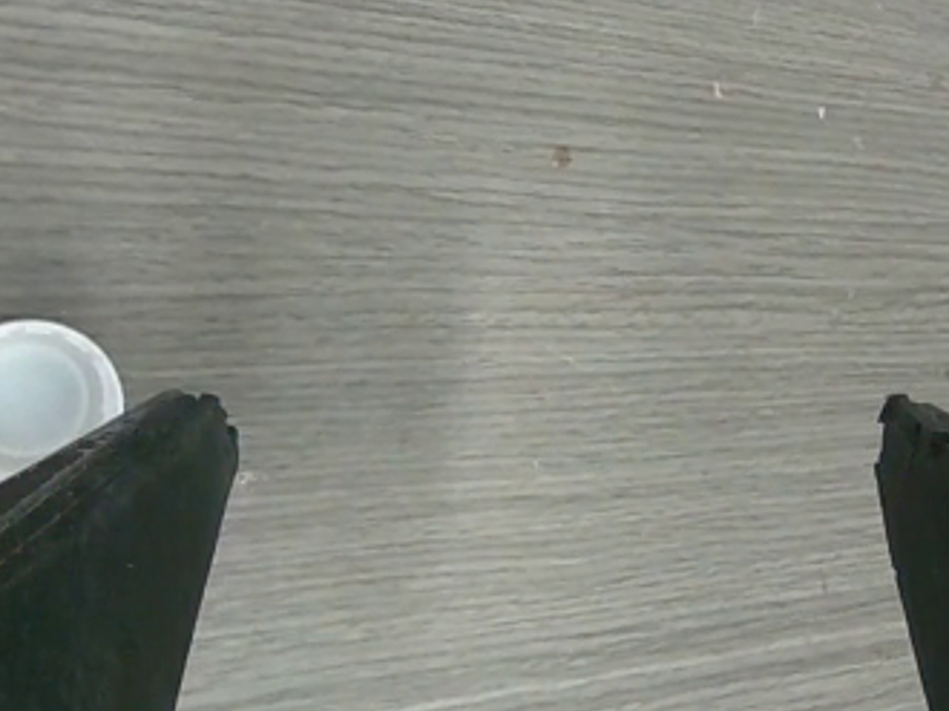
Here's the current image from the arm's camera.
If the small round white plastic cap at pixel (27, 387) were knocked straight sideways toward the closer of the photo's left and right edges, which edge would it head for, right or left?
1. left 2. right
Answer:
1
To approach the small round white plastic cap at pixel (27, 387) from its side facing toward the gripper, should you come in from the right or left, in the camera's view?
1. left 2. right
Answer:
2
